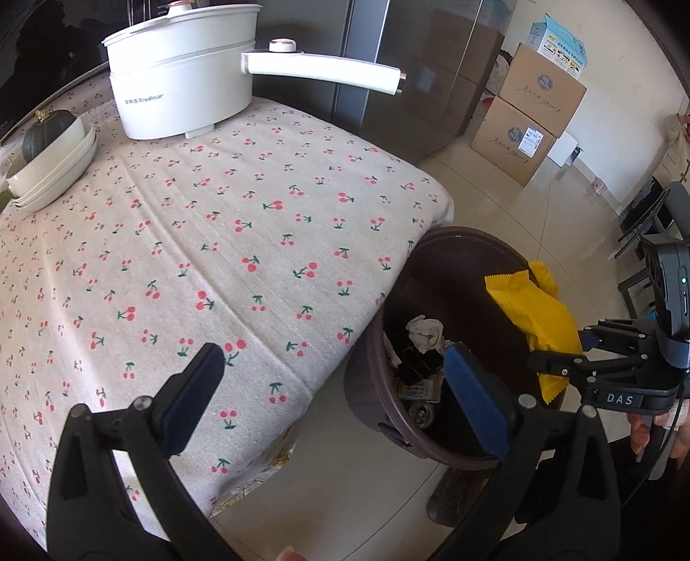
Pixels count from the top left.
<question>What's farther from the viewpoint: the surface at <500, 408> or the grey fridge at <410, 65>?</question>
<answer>grey fridge at <410, 65></answer>
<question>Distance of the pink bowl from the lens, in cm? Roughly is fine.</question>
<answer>No pink bowl visible</answer>
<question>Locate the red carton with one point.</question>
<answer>No red carton in this image</answer>
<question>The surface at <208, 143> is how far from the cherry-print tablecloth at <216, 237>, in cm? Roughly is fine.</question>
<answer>17</answer>
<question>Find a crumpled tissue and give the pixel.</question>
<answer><425, 330></answer>
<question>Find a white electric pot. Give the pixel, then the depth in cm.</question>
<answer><181, 86>, 22 centimeters</answer>
